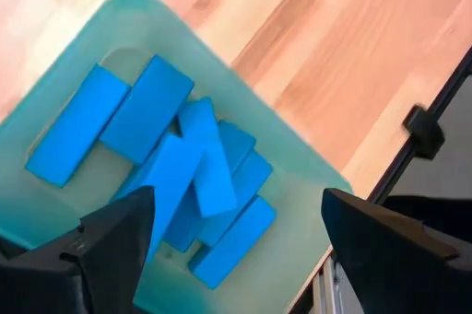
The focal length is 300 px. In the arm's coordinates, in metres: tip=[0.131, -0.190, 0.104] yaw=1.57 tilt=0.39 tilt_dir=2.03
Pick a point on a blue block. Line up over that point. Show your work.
Blue block: at (64, 145)
Going straight down, the gripper lands at: (187, 165)
Error right in the image: about -0.066 m
Error up in the image: about 0.012 m
Image right, in the arm's axes = (cos(yaw), sin(yaw)) = (cos(1.57), sin(1.57)) = (0.001, 1.000)
Image up, in the arm's axes = (-sin(yaw), cos(yaw)) = (-1.000, 0.001)
Move = error right * image right + error up * image up = -0.066 * (0.001, 1.000) + 0.012 * (-1.000, 0.001) = (-0.012, -0.066) m
Goal = tip + move = (0.131, -0.190) + (-0.012, -0.066) = (0.119, -0.256) m
Distance to move = sqrt((-0.012)^2 + (-0.066)^2) = 0.067 m
Already lined up (within 0.02 m)? 0.067 >= 0.02, so no
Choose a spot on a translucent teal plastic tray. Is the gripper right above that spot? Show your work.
Translucent teal plastic tray: at (28, 211)
Going straight down, the gripper lands at: (187, 165)
Error right in the image: about -0.086 m
Error up in the image: about -0.022 m
Image right, in the arm's axes = (cos(yaw), sin(yaw)) = (cos(1.57), sin(1.57)) = (0.001, 1.000)
Image up, in the arm's axes = (-sin(yaw), cos(yaw)) = (-1.000, 0.001)
Move = error right * image right + error up * image up = -0.086 * (0.001, 1.000) + (-0.022) * (-1.000, 0.001) = (0.022, -0.086) m
Goal = tip + move = (0.131, -0.190) + (0.022, -0.086) = (0.153, -0.276) m
Distance to move = sqrt(0.022^2 + (-0.086)^2) = 0.089 m
Lined up (within 0.02 m)? 0.089 >= 0.02, so no
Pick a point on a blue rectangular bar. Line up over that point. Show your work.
Blue rectangular bar: at (167, 170)
Going straight down, the gripper lands at: (187, 165)
Error right in the image: about -0.012 m
Error up in the image: about -0.002 m
Image right, in the arm's axes = (cos(yaw), sin(yaw)) = (cos(1.57), sin(1.57)) = (0.001, 1.000)
Image up, in the arm's axes = (-sin(yaw), cos(yaw)) = (-1.000, 0.001)
Move = error right * image right + error up * image up = -0.012 * (0.001, 1.000) + (-0.002) * (-1.000, 0.001) = (0.002, -0.012) m
Goal = tip + move = (0.131, -0.190) + (0.002, -0.012) = (0.133, -0.202) m
Distance to move = sqrt(0.002^2 + (-0.012)^2) = 0.012 m
Already lined up (within 0.02 m)? 0.012 < 0.02, so yes
